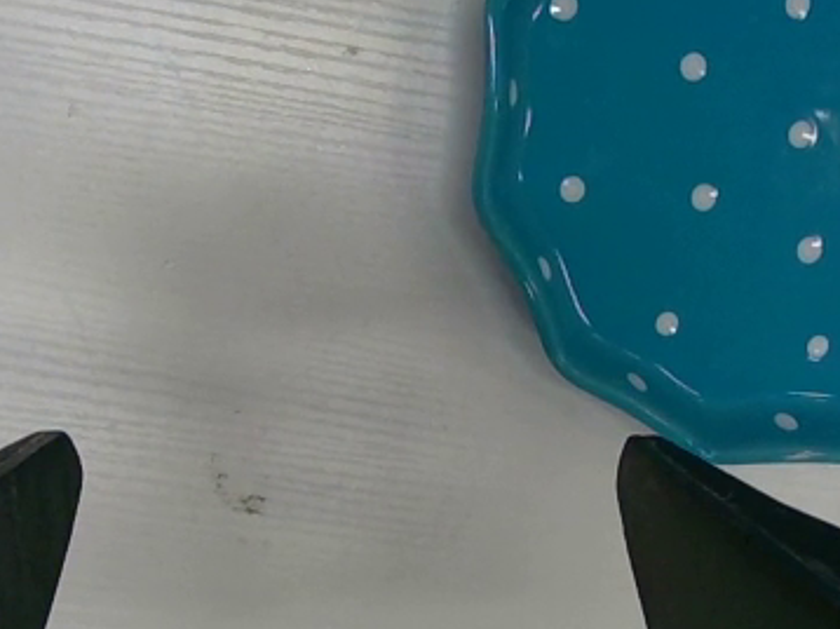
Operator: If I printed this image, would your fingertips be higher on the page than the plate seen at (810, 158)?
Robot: No
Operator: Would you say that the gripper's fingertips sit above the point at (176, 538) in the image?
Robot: Yes
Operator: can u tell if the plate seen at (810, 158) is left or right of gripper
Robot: Right
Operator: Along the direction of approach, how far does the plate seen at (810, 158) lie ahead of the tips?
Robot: Approximately 12.3 cm
